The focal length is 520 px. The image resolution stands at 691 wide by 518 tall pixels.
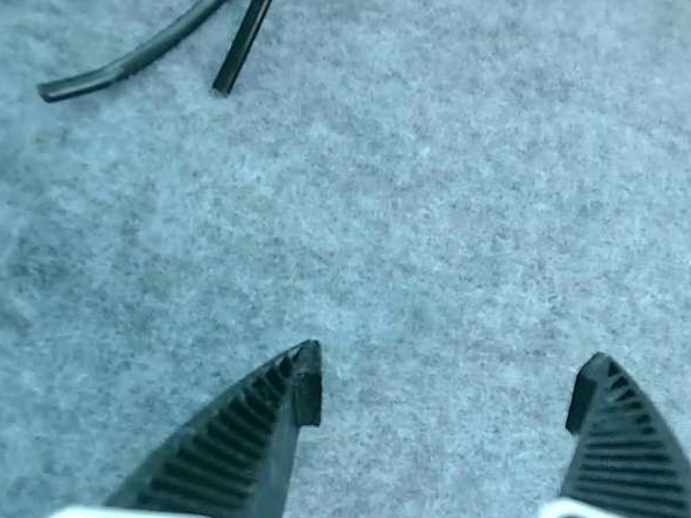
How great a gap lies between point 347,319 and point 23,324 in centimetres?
8.3

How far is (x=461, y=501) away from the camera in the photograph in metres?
0.147

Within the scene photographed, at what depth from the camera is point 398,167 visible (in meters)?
0.166

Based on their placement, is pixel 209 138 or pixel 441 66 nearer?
pixel 209 138

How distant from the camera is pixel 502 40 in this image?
188 millimetres

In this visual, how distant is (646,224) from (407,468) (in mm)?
119

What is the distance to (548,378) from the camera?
0.161 meters

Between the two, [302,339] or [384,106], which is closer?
[302,339]

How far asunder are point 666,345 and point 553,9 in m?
0.129

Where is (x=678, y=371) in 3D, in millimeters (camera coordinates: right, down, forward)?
(111, 37, 172)

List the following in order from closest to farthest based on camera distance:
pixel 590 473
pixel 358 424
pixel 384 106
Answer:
pixel 590 473 → pixel 358 424 → pixel 384 106

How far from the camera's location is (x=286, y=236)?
15.3 cm

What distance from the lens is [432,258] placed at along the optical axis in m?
0.161

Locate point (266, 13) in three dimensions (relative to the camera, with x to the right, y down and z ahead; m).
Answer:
(-0.024, -0.073, 0.158)

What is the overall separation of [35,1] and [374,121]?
0.343 ft

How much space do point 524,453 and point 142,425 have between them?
0.107 meters

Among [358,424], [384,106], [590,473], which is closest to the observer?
[590,473]

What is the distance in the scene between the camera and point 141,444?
13.3 cm

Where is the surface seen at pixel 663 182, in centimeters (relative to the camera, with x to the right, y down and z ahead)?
(11.6, -2.8, 18.9)

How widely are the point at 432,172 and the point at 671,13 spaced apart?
136 millimetres

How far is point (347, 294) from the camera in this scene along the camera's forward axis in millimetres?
153

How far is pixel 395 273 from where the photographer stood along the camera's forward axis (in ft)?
0.517
